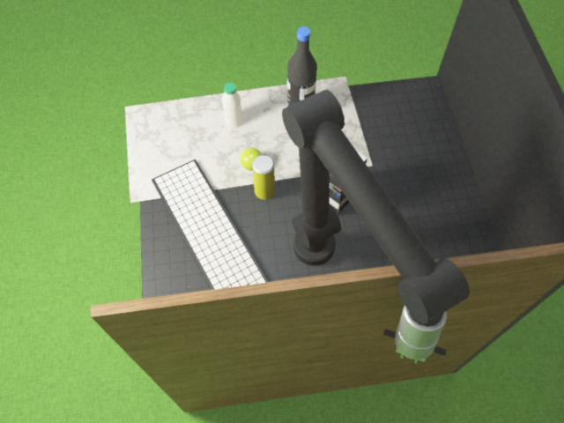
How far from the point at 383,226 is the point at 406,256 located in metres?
0.06

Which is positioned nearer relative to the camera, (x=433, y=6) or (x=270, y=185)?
(x=270, y=185)

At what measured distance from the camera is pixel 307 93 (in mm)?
1473

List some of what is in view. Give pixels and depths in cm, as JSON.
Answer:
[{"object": "can", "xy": [263, 177], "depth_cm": 135.7}, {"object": "keyboard", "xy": [207, 228], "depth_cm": 140.1}, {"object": "bottle", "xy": [232, 107], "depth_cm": 148.3}]

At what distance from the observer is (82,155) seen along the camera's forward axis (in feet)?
7.60

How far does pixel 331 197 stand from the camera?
1384 millimetres

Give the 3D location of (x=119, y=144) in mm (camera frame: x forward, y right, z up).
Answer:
(2340, -680, 278)

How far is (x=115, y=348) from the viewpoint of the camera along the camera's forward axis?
6.345ft

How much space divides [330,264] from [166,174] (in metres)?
0.49

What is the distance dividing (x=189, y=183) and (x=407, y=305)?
2.391 ft

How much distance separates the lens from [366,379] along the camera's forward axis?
1.77 m

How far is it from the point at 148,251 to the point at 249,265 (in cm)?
25.8

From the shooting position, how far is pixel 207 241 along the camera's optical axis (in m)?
1.38

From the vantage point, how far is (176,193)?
1.45 m

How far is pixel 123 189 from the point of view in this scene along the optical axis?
2.24 m

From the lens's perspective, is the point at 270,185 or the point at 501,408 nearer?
the point at 270,185

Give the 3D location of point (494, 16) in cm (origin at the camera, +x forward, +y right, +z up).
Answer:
(127.2, 48.4, 44.3)

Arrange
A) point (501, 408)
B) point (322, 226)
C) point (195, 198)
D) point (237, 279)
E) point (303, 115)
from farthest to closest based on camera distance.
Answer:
1. point (501, 408)
2. point (195, 198)
3. point (237, 279)
4. point (322, 226)
5. point (303, 115)
